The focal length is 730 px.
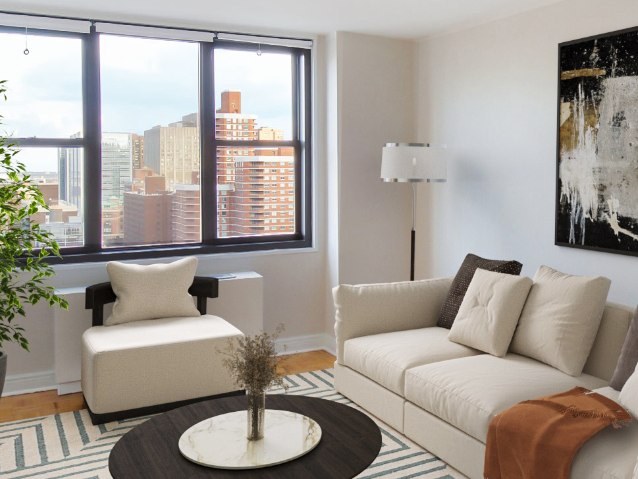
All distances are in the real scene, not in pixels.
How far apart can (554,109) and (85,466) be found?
327 cm

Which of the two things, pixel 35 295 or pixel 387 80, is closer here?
pixel 35 295

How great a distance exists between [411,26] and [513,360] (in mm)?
2839

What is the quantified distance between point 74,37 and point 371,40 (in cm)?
217

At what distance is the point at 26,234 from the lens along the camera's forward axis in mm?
4652

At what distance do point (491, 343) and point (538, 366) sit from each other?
0.32 metres

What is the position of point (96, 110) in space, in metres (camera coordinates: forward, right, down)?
(5.43, -1.53, -0.93)

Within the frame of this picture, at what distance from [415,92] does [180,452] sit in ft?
13.0

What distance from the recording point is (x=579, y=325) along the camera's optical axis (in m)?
3.59

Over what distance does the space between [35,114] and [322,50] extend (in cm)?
215

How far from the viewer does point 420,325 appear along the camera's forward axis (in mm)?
4670

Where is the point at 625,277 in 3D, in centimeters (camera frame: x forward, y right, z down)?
(392, 174, 22)

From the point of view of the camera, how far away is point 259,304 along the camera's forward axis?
5.52 m

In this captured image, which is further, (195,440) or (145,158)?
(145,158)

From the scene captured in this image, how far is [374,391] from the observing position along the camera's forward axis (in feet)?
14.0

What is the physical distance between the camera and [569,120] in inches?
166

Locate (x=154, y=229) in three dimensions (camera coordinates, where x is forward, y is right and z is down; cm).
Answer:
(571, -118, -9)

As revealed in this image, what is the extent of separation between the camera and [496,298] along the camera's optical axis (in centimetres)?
398

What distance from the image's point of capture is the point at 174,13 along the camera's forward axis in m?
5.28

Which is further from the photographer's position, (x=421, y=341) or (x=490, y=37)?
(x=490, y=37)

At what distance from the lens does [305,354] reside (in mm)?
6030

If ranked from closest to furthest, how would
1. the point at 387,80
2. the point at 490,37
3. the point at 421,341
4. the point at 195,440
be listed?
the point at 195,440 → the point at 421,341 → the point at 490,37 → the point at 387,80

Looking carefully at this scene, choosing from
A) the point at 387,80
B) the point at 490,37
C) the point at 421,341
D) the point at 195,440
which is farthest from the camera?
the point at 387,80
